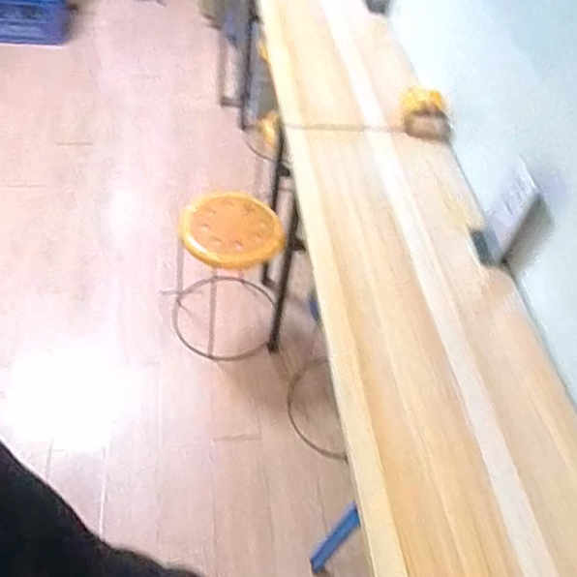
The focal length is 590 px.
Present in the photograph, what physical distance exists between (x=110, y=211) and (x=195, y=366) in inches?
30.50

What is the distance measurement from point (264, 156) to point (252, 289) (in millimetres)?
621

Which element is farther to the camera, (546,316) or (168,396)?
(168,396)

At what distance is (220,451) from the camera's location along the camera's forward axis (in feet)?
5.537

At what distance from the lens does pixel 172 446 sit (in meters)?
1.694

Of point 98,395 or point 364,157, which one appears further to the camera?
point 98,395

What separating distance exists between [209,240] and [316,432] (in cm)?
74.3

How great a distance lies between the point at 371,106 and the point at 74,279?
1.265 meters

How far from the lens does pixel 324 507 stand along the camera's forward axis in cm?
161.0

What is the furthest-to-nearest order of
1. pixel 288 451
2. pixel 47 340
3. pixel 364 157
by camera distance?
pixel 47 340
pixel 288 451
pixel 364 157

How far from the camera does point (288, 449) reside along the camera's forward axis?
5.753ft

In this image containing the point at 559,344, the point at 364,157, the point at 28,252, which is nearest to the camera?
the point at 559,344

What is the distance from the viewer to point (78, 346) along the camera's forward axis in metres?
1.923

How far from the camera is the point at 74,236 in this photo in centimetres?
216.7

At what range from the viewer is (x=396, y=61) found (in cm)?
206.3

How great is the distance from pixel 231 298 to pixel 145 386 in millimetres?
415

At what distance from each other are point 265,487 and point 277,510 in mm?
69

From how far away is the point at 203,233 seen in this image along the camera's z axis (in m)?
1.685

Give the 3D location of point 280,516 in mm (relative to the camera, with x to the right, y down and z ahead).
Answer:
(-23, 623, 1611)

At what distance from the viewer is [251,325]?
1.978 meters

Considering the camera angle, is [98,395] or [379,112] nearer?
[98,395]

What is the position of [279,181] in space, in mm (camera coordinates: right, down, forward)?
(-26, -307, 1692)

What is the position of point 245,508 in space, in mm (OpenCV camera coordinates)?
(-119, 609, 1630)
